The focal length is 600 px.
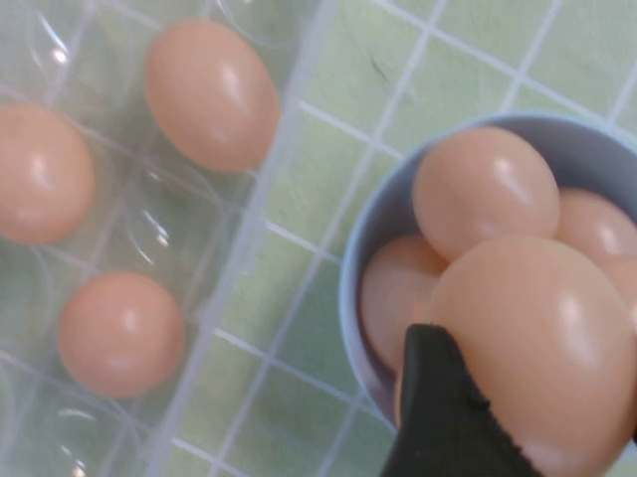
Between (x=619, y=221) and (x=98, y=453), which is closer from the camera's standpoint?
(x=619, y=221)

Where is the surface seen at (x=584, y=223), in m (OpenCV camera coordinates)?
(0.085, -0.007, 0.196)

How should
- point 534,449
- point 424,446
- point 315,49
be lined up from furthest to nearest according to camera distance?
1. point 315,49
2. point 534,449
3. point 424,446

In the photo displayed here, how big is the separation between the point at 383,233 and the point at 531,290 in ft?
0.338

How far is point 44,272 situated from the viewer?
24.2cm

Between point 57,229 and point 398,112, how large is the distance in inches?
5.18

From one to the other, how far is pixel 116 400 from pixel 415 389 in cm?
19.1

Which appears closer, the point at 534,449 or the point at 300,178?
the point at 534,449

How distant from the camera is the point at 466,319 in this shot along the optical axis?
0.119 metres

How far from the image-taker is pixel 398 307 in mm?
200

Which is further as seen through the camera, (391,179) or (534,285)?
(391,179)

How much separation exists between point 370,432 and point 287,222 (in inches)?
3.70

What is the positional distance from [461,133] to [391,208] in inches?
1.58

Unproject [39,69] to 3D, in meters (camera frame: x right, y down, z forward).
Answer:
(-0.108, -0.068, 0.234)

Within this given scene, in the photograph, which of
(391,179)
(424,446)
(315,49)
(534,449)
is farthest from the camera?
(315,49)

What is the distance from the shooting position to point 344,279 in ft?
0.662

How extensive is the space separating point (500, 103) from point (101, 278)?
0.161 metres

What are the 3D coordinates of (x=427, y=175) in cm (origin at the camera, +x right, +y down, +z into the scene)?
(3.2, -2.1, 18.2)

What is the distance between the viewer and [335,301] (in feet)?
0.803

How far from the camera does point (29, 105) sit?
0.213 metres

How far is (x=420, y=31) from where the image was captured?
0.766ft

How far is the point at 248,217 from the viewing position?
0.241 metres

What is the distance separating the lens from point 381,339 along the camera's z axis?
20.4 cm
